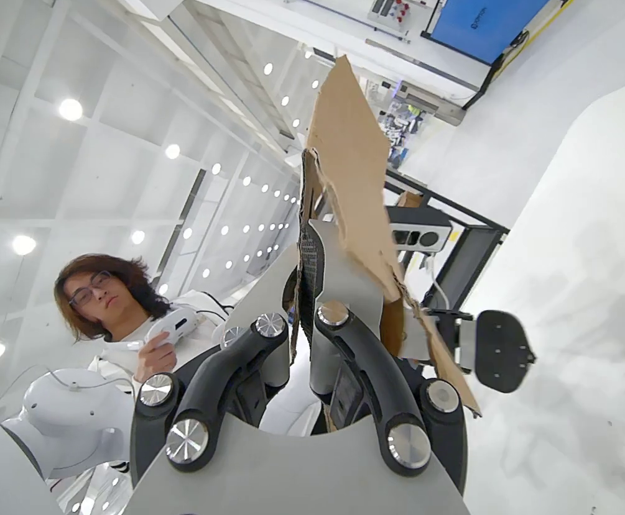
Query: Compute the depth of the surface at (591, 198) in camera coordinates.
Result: Looks like 34.7cm.
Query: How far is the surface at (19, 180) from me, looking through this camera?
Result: The surface at (19, 180) sits about 265.5cm away.
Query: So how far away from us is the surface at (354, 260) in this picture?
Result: Maybe 10.2cm.
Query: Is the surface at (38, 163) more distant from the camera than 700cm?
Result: nope
